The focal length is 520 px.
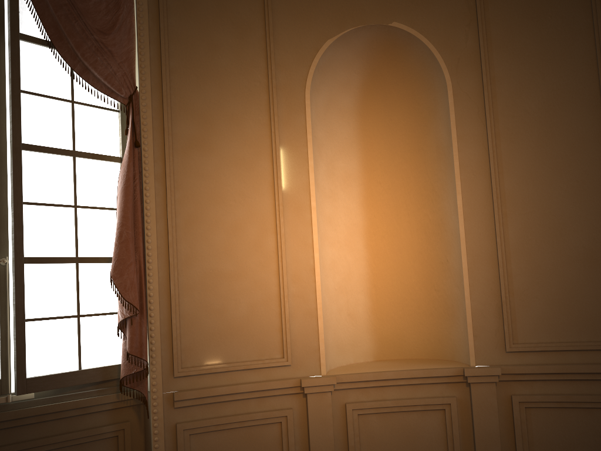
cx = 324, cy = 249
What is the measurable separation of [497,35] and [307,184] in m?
1.55

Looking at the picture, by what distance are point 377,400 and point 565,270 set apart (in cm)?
140

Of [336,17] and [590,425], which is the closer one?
[590,425]

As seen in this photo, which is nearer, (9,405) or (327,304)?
(9,405)

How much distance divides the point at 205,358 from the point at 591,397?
2.28 meters

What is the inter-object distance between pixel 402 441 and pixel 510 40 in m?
2.62

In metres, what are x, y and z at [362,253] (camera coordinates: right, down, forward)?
(0.27, 0.03, 3.76)

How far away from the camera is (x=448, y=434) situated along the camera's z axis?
127 inches

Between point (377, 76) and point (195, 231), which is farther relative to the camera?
point (377, 76)

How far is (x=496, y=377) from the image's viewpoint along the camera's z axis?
10.3ft

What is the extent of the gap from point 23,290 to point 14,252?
21 cm

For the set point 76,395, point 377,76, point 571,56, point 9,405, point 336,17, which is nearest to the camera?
point 9,405

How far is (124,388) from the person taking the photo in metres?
2.99

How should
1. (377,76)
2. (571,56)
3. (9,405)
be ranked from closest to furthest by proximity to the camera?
(9,405) → (571,56) → (377,76)

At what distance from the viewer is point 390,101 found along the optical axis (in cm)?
382

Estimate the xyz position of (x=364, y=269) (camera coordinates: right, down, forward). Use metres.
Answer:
(0.29, 0.14, 3.75)

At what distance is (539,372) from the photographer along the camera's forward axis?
10.2ft

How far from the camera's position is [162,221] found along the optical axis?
307 cm

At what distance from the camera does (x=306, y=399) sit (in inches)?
127

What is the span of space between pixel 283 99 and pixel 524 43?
1.56 meters

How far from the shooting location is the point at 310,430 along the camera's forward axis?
10.4 ft

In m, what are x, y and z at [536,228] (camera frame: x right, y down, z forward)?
(1.31, -0.13, 3.21)

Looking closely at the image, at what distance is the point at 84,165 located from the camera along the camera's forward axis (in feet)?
10.1
